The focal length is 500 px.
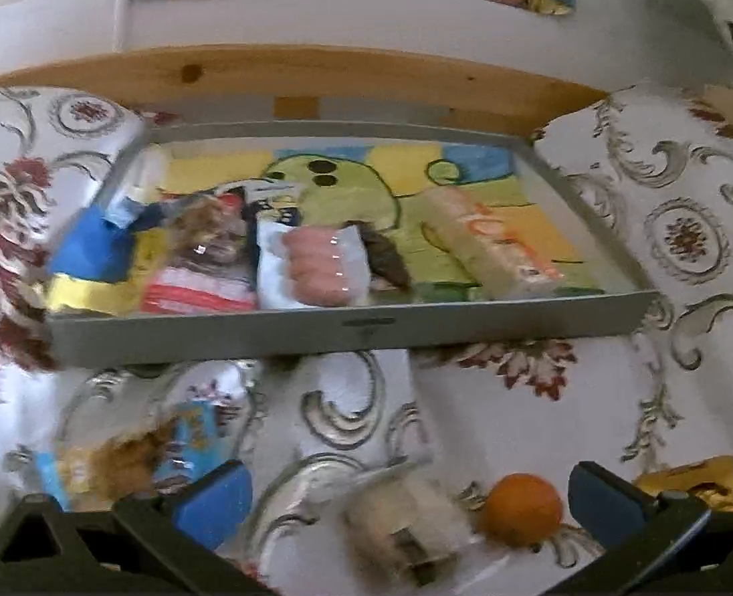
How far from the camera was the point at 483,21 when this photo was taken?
1.713 feet

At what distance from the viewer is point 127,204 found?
1.091ft

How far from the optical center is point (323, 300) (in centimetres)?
26.9

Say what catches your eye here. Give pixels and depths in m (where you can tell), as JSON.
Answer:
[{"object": "blue-and-yellow cookie packet", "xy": [140, 457], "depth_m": 0.198}, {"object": "painted green-and-yellow liner", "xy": [342, 198], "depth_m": 0.388}, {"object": "small orange fruit", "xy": [522, 508], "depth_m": 0.202}, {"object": "long orange-printed pale wafer pack", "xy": [491, 246], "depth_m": 0.292}, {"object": "clear-wrapped pale biscuit pack", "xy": [407, 534]}]

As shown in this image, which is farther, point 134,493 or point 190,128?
point 190,128

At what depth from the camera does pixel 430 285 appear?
0.307 metres

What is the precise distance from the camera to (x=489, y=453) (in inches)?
9.64

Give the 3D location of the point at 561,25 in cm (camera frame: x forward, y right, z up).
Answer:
(53.8, 24.1, 36.1)

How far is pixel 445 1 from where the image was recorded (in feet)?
1.654

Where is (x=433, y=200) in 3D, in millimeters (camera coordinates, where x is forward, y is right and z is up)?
(343, 46, 69)

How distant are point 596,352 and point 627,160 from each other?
0.730 ft

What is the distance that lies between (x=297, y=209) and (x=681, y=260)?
0.972ft

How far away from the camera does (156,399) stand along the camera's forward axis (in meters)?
0.236

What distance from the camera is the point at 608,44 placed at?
0.557 meters

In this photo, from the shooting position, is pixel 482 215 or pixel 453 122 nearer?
pixel 482 215

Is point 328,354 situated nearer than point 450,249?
Yes

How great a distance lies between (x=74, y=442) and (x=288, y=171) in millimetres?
280

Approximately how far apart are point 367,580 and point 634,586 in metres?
0.158
